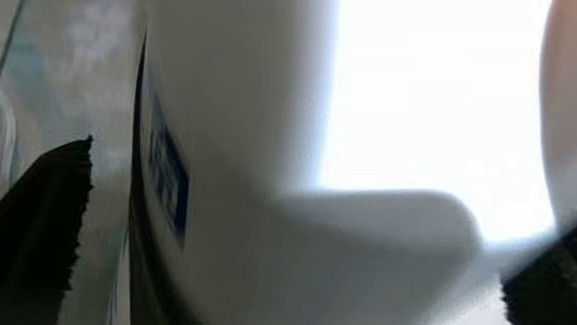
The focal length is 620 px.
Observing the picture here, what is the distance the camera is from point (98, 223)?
0.910 feet

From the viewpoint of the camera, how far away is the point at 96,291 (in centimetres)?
26.5

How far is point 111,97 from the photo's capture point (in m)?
0.31

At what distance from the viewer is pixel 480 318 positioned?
1.022 feet

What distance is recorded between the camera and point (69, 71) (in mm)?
311
